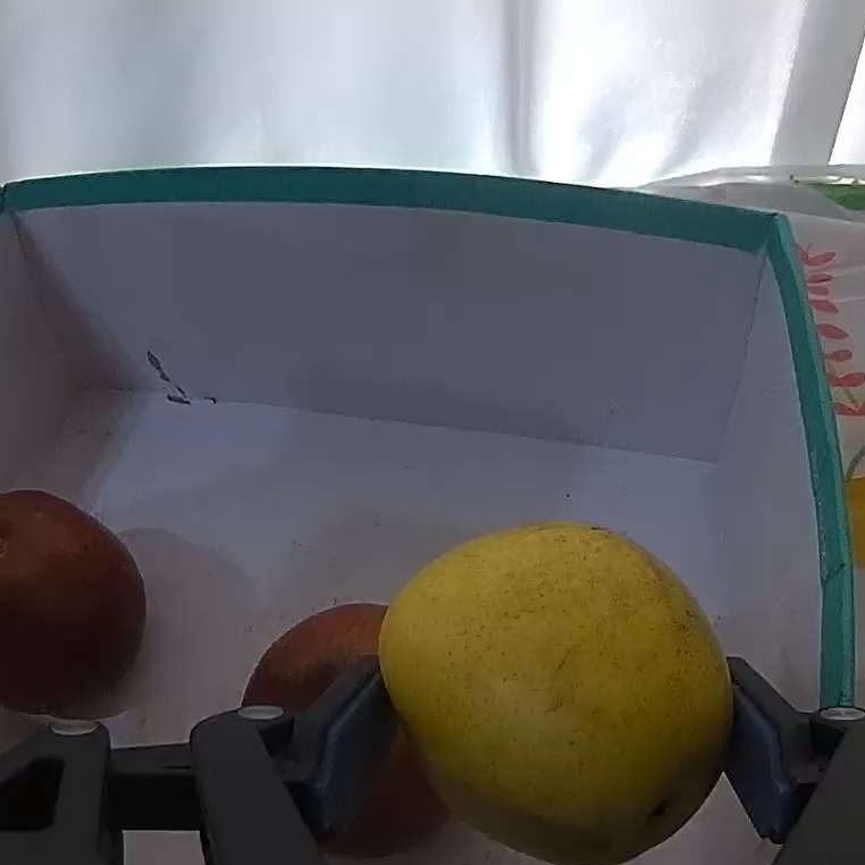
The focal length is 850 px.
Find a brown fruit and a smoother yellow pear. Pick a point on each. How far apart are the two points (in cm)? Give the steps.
Brown fruit: at (47, 596), depth: about 21.3 cm
Smoother yellow pear: at (557, 678), depth: about 10.3 cm
Gap in the image plane: about 14.6 cm
Depth gap = 21.3 - 10.3 = 11.0 cm
Distance = sqrt(gap in the image plane^2 + depth gap^2) = sqrt(14.6^2 + 11.0^2) = 18.3 cm
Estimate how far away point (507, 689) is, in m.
0.103
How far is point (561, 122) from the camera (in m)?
0.412
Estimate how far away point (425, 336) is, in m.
0.290
